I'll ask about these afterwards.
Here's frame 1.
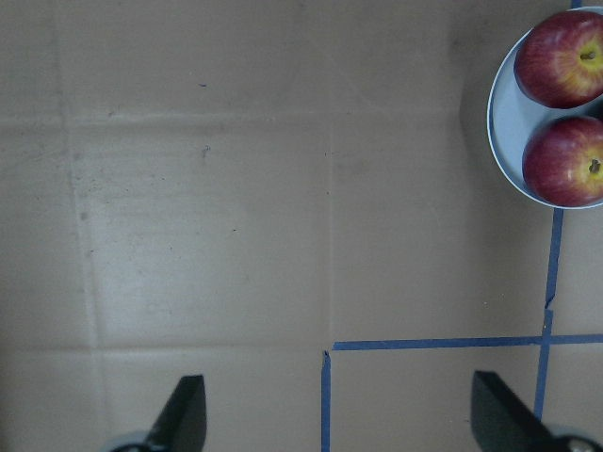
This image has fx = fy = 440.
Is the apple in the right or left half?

right

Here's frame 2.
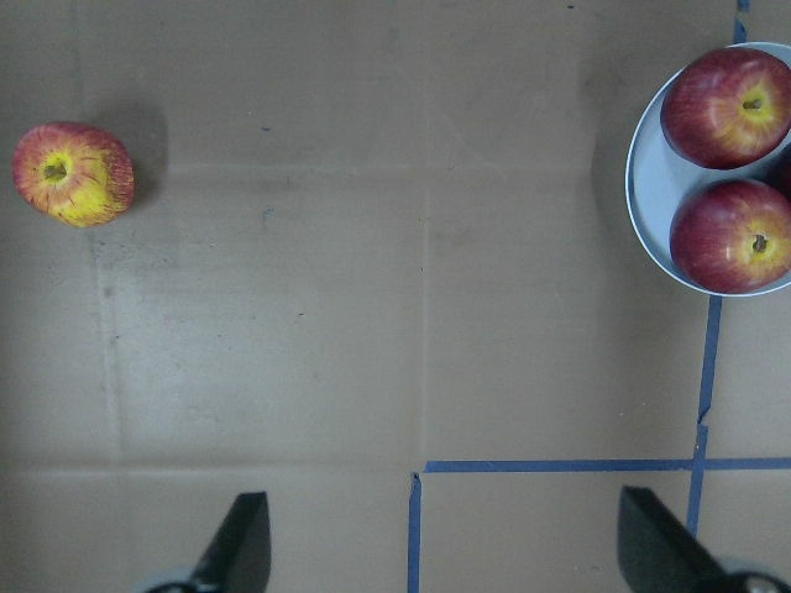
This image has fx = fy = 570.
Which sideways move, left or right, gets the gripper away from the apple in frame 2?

right

